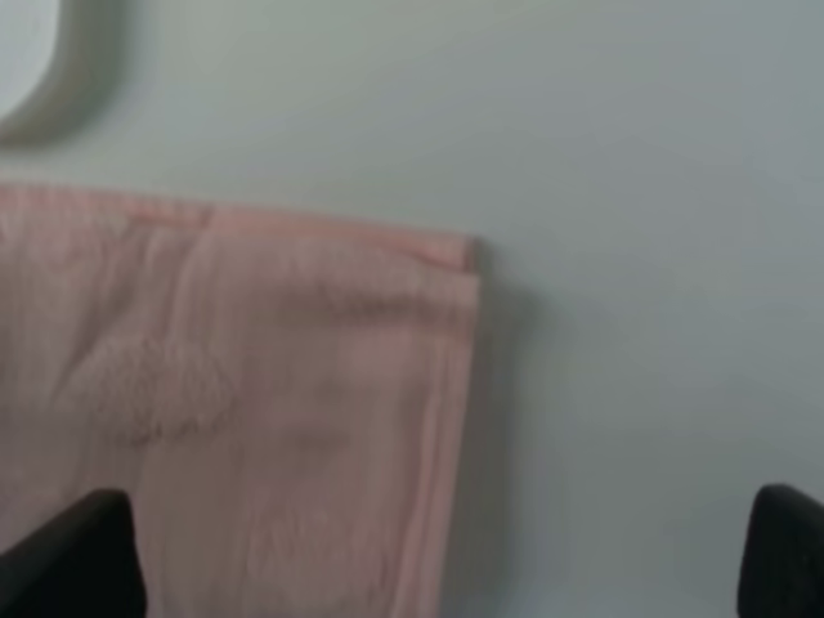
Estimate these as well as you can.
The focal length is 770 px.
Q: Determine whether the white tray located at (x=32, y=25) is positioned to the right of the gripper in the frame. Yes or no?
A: no
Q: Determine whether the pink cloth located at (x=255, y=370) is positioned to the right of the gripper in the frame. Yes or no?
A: no
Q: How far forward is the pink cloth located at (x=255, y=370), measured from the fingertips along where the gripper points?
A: About 10.4 centimeters along the axis.
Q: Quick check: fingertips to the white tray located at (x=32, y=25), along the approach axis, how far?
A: 15.8 centimeters or so.
